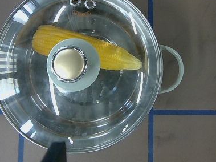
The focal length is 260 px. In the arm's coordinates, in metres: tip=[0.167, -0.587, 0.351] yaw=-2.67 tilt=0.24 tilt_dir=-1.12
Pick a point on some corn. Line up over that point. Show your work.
Corn: pixel (106, 54)
Spot straight below the gripper: (133, 110)
Error right in the picture ≈ -0.041 m
Error up in the picture ≈ 0.086 m
Picture right, in the arm's axes = (cos(yaw), sin(yaw)) = (cos(-2.67), sin(-2.67)) = (-0.891, -0.454)
Picture up, in the arm's axes = (-sin(yaw), cos(yaw)) = (0.454, -0.891)
Move = error right * picture right + error up * picture up = -0.041 * (-0.891, -0.454) + 0.086 * (0.454, -0.891) = (0.076, -0.058) m
Target = tip + move = (0.167, -0.587) + (0.076, -0.058) = (0.243, -0.645) m
Distance to move = sqrt(0.076^2 + (-0.058)^2) = 0.096 m
Lined up already (within 0.02 m)? 0.096 >= 0.02, so no
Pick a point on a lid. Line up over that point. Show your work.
Lid: pixel (69, 63)
Spot straight below the gripper: (133, 110)
Error right in the picture ≈ -0.079 m
Error up in the picture ≈ 0.064 m
Picture right, in the arm's axes = (cos(yaw), sin(yaw)) = (cos(-2.67), sin(-2.67)) = (-0.891, -0.454)
Picture up, in the arm's axes = (-sin(yaw), cos(yaw)) = (0.454, -0.891)
Move = error right * picture right + error up * picture up = -0.079 * (-0.891, -0.454) + 0.064 * (0.454, -0.891) = (0.099, -0.021) m
Target = tip + move = (0.167, -0.587) + (0.099, -0.021) = (0.266, -0.608) m
Distance to move = sqrt(0.099^2 + (-0.021)^2) = 0.101 m
Lined up already (within 0.02 m)? 0.101 >= 0.02, so no
